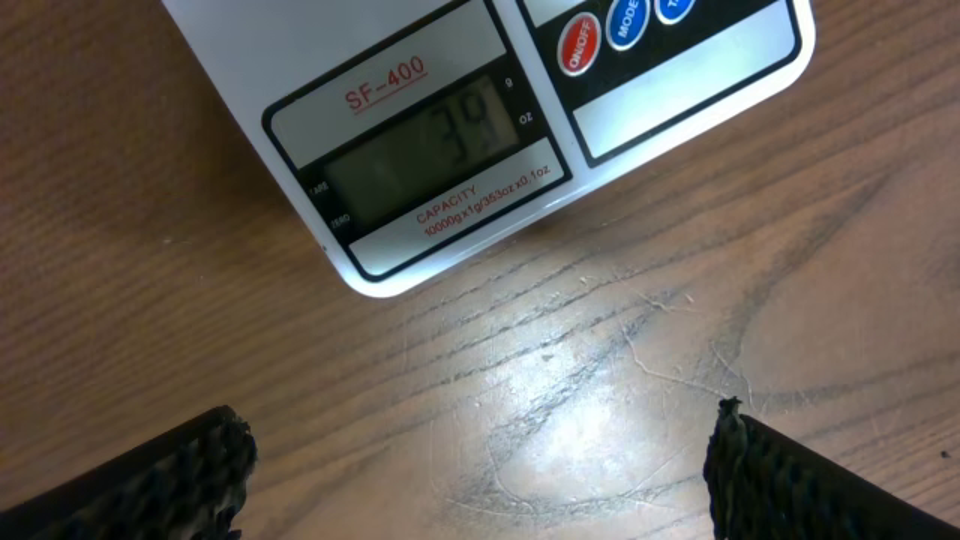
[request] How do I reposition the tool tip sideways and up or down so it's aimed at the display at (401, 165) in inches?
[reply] left 0.9 inches, then up 1.5 inches
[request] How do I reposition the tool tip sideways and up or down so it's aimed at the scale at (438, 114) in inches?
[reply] left 0.4 inches, then up 2.0 inches
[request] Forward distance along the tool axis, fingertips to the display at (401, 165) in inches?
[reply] 2.5 inches
